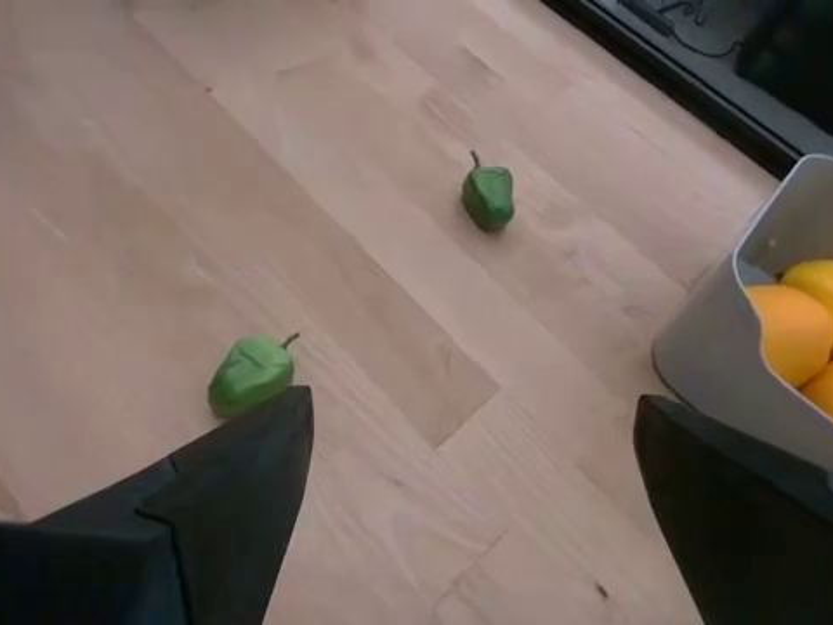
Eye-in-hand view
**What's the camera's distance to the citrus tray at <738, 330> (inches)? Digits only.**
9.9

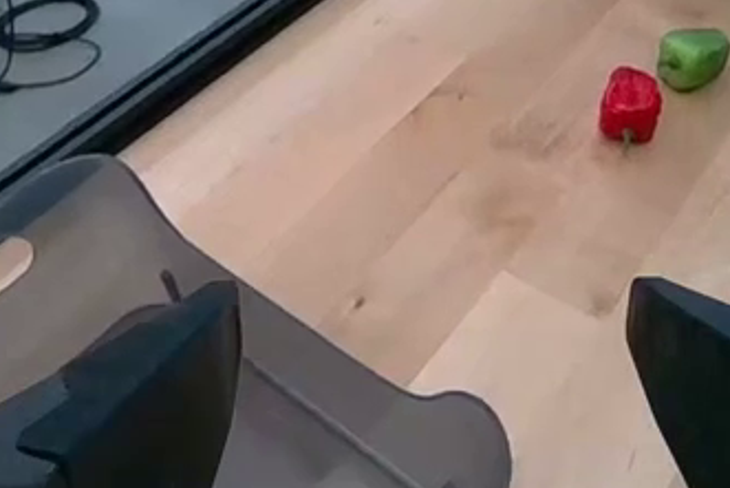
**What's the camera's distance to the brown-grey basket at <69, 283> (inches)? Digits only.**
11.6

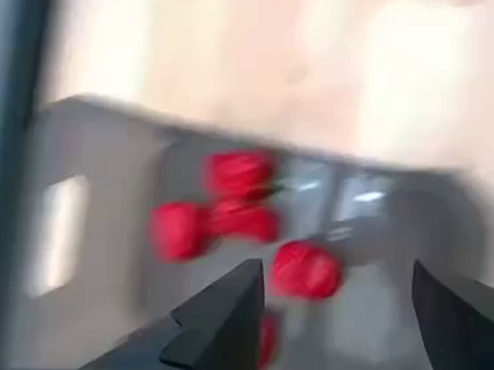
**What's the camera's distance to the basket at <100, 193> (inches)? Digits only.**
10.7

